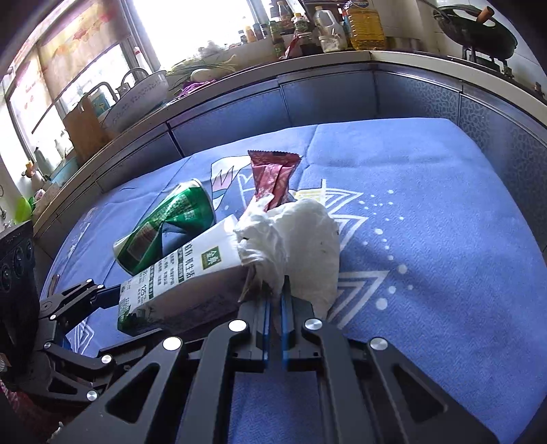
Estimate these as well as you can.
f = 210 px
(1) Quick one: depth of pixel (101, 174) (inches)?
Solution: roughly 22.3 inches
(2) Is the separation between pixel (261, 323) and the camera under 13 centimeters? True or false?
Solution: true
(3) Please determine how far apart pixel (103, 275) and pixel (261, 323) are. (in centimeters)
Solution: roughly 30.1 centimeters
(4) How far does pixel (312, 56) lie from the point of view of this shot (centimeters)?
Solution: roughly 49.5 centimeters
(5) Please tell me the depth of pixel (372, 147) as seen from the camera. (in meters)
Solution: roughly 0.222 meters
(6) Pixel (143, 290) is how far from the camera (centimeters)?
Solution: roughly 12.6 centimeters
